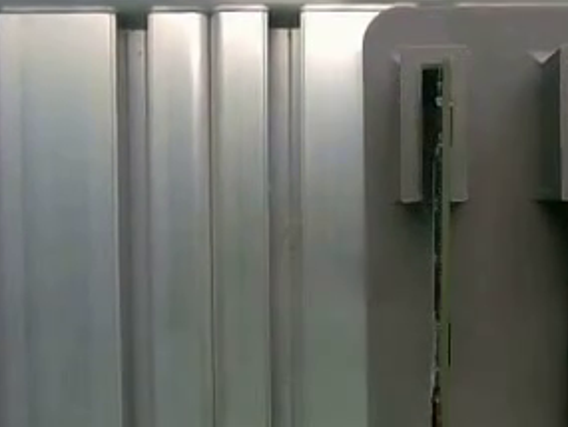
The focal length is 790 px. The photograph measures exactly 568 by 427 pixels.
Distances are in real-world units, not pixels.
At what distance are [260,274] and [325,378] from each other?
0.106ft

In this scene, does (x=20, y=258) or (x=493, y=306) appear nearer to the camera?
(x=493, y=306)

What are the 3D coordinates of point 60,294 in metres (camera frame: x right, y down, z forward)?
(-0.058, 0.021, 0.218)

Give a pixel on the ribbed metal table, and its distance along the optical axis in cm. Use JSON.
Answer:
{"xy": [50, 292], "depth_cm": 21.8}

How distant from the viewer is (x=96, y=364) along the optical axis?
217 millimetres

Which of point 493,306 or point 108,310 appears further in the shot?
point 108,310

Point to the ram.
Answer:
(439,312)

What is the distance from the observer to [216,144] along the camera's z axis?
21.2cm

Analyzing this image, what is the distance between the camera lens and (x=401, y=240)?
0.198 metres

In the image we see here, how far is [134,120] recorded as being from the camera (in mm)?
217

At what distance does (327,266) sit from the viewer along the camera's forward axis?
0.676 feet

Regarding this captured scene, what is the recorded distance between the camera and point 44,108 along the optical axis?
0.217 m

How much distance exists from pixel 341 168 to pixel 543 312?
6.3cm

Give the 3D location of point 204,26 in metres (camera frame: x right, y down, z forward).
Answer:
(-0.020, -0.049, 0.212)

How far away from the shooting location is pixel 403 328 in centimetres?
19.9

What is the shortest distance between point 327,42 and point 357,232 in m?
0.050

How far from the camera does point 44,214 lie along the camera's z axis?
0.218 m

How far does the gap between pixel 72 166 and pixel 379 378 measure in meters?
0.098

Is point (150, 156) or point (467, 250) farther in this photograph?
point (150, 156)
